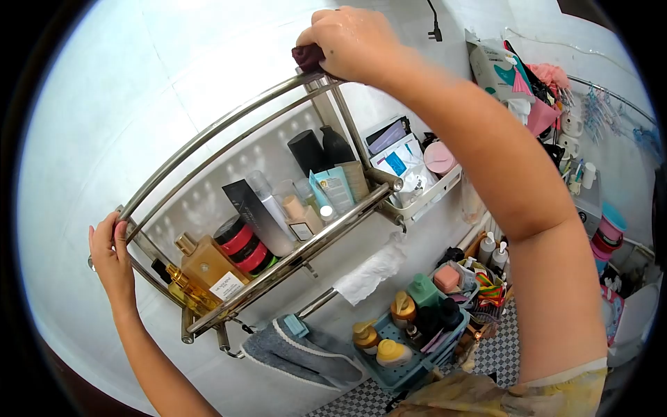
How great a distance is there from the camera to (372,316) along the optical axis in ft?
2.534

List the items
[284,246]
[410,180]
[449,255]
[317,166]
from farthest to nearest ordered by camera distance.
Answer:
[449,255]
[410,180]
[317,166]
[284,246]

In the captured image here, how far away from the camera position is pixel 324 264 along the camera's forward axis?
57.7 centimetres

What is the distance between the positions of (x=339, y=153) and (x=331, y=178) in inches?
2.24

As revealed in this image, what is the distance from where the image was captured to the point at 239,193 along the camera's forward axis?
0.261 meters

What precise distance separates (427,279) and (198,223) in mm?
551

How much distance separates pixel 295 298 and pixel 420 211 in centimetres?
39.3

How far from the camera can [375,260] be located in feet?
1.339

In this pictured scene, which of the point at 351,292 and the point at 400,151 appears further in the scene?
the point at 400,151

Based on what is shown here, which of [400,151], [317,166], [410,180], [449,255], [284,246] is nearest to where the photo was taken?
[284,246]

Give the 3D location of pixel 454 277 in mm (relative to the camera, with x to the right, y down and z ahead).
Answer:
(377, 209, 647)

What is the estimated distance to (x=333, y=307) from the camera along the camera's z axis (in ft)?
2.151

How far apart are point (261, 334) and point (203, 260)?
0.198m

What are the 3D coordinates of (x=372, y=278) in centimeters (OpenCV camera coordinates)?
(5.7, 12.6, 42.2)

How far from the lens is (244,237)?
298mm

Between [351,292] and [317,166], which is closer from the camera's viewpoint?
[317,166]

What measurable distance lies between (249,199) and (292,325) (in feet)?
0.797

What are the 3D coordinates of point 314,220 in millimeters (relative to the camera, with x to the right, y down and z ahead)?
(-49, 5, 339)

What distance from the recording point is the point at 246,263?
0.307 meters

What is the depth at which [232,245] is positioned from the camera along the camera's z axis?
0.942 ft

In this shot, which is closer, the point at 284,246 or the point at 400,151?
the point at 284,246

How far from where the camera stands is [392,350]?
469mm

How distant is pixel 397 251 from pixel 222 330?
16.42 inches
